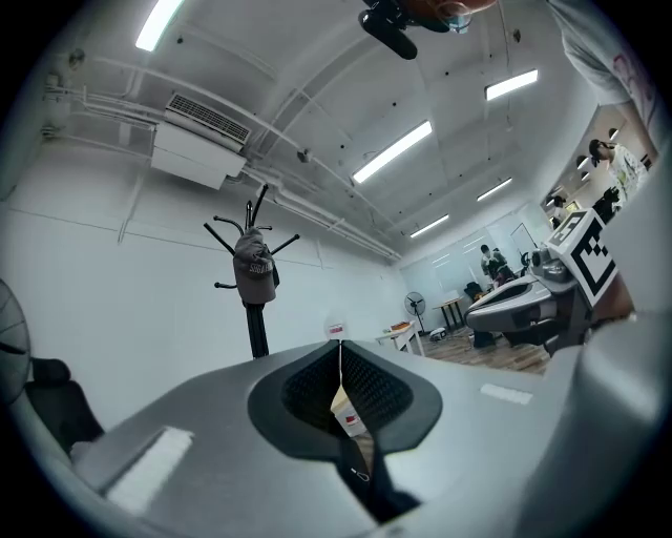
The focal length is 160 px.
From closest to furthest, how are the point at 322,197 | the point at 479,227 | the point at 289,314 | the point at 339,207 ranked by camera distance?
the point at 289,314, the point at 322,197, the point at 339,207, the point at 479,227

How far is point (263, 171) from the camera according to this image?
5.208 ft

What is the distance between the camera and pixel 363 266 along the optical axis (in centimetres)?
372.7

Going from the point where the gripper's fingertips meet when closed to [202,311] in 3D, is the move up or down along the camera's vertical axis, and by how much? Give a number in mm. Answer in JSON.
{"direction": "down", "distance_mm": 345}

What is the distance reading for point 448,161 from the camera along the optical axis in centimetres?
276.0

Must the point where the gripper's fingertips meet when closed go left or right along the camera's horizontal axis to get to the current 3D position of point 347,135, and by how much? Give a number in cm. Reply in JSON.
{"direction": "right", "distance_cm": 13.0}

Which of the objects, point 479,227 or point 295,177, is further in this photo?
point 479,227

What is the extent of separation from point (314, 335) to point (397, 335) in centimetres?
125.6

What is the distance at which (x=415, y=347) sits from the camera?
319.0 centimetres

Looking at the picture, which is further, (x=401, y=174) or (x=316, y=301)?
(x=401, y=174)

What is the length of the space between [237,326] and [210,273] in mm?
555

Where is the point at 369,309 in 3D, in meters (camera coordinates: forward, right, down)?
(3.087, 0.635, 0.905)

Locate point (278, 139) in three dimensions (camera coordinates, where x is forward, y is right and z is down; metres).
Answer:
(1.564, -0.717, -1.531)

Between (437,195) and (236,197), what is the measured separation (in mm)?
4664

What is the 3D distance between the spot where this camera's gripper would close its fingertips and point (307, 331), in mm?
1917

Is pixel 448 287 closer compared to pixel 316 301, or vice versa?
pixel 316 301

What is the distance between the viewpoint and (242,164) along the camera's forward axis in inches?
51.53

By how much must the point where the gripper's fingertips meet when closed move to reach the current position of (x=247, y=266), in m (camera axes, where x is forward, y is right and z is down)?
(0.299, -0.261, -0.049)

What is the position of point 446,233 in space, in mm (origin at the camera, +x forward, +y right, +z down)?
(4307, 3393, -961)

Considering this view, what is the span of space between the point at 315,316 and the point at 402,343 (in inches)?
109.81

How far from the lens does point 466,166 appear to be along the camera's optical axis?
2.948 m

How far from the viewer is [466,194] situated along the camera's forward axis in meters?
3.759

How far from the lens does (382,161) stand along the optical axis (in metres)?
1.687

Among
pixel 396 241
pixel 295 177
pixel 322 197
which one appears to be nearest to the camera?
pixel 295 177

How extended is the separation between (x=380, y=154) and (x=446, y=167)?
8.734 feet

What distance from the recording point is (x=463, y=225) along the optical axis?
3.983 m

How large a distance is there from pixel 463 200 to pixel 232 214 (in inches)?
232.30
